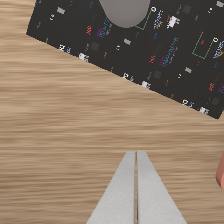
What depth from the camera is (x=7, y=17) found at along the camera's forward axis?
227 millimetres

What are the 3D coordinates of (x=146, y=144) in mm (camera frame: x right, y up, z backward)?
(43, -40, -239)

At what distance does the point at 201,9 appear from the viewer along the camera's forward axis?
0.184 m

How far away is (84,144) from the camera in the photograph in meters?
0.247

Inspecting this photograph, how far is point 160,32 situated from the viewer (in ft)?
0.631

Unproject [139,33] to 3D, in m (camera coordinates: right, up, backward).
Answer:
(0.028, 0.078, -0.195)

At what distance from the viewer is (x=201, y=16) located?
7.27 inches

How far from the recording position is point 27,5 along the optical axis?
222 mm

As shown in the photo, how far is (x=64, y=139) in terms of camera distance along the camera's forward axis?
248mm

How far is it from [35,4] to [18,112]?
11.9 centimetres

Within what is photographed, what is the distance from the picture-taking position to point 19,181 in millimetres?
265
